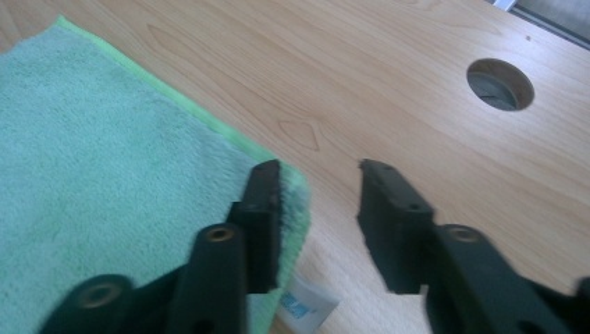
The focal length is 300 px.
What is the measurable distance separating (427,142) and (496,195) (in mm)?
50

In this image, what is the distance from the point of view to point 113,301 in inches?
2.24

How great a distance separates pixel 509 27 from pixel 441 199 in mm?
179

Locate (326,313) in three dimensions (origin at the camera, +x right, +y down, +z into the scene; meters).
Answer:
(0.015, 0.071, 0.146)

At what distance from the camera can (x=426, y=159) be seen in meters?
0.188

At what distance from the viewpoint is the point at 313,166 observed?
7.08 inches

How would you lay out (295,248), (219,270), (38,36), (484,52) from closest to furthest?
(219,270) → (295,248) → (38,36) → (484,52)

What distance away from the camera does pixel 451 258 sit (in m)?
0.064

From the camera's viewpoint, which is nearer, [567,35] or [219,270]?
[219,270]

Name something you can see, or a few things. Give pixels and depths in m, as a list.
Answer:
- towel (91,152): 0.172 m
- white label (311,306): 0.147 m

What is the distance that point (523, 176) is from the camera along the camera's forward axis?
0.188 metres

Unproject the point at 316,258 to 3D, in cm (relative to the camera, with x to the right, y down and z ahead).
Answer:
(1.1, 4.8, 15.7)

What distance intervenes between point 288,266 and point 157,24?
19.5 centimetres

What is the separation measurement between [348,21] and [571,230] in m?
0.202

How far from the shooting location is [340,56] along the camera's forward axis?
0.220 metres

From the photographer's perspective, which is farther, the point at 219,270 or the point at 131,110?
the point at 131,110

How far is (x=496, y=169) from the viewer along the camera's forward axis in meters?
0.188

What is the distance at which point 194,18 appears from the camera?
0.739ft
